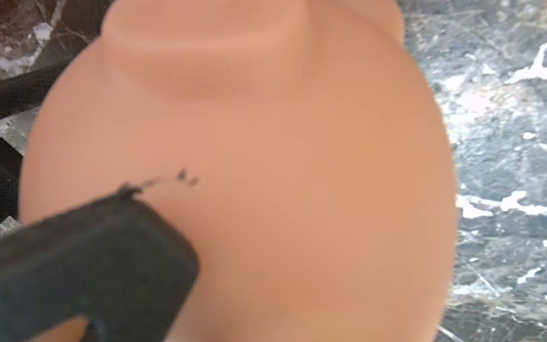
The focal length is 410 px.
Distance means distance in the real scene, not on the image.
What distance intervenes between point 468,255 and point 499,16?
89 mm

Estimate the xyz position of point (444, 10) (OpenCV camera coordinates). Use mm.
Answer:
(51, -46, 133)

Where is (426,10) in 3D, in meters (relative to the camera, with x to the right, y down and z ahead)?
(0.046, -0.046, 0.133)

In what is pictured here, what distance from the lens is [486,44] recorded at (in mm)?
137

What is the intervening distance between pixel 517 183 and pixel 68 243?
0.156 metres

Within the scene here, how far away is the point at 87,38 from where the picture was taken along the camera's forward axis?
153 mm

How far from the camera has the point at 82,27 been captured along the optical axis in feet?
0.494

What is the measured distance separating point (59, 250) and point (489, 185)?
0.503 feet

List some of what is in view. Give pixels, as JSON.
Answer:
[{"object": "pale pink piggy bank", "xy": [260, 168]}]

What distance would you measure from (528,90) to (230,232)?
0.120 meters

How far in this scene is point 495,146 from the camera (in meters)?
0.154

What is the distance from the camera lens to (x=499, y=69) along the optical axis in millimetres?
140

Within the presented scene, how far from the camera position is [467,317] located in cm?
19.8

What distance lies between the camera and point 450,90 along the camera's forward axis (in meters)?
0.146

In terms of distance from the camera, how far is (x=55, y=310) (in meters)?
0.050
